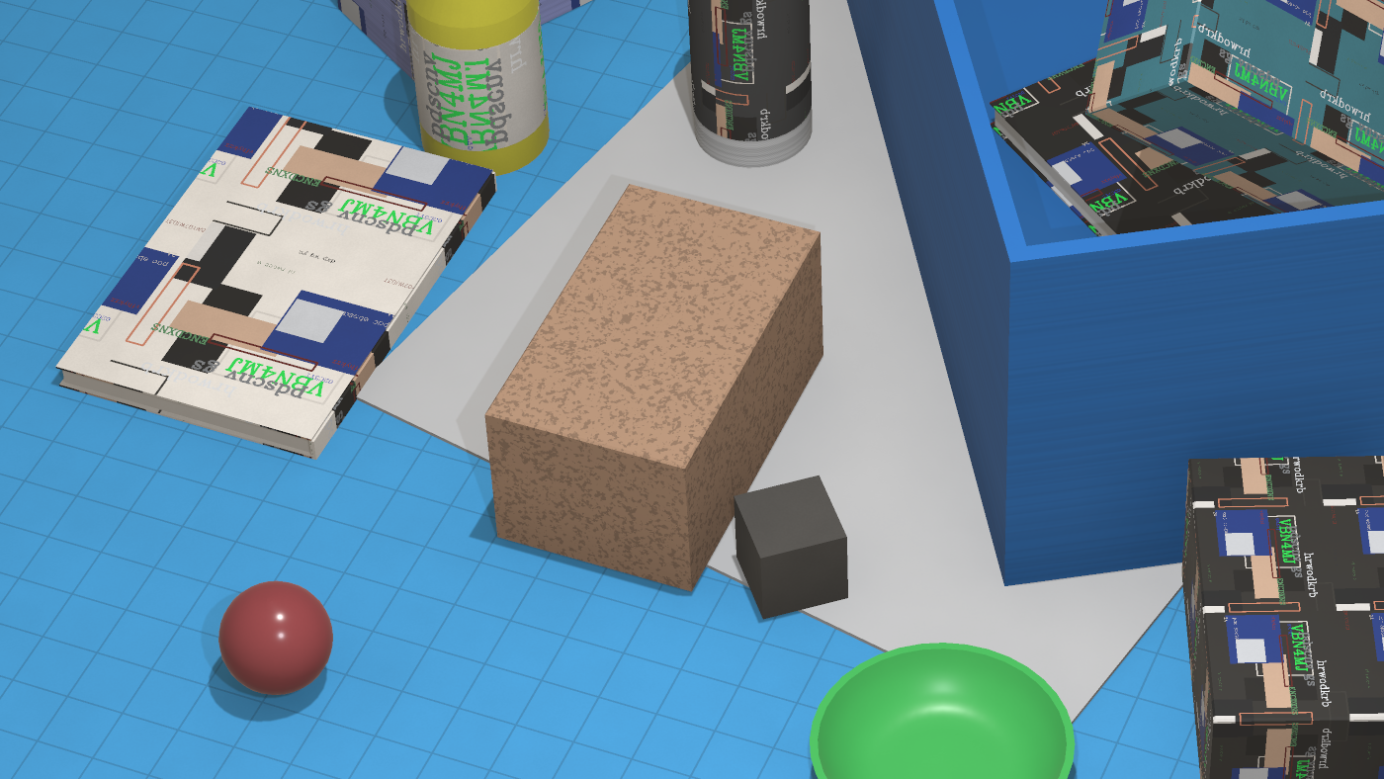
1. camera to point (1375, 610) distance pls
I'd estimate 1.53 m.
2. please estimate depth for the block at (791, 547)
1.61 m or so.
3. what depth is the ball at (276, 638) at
Close to 1.58 m.
